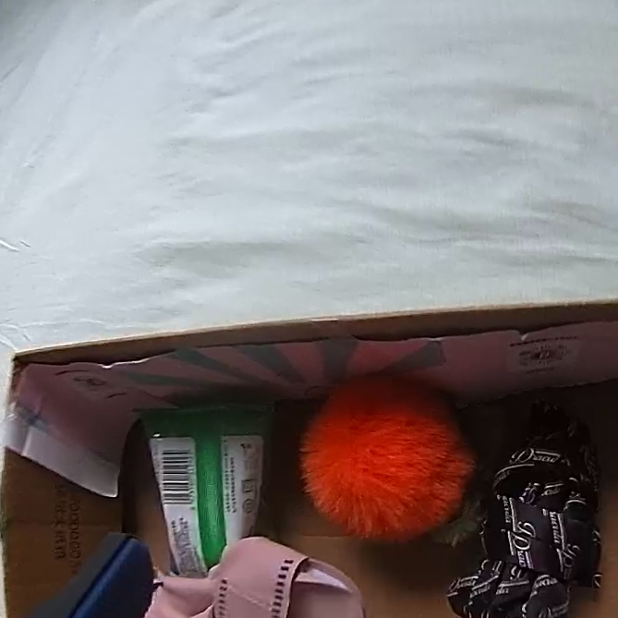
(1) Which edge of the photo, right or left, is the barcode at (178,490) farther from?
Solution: right
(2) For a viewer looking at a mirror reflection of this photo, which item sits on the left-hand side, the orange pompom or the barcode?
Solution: the orange pompom
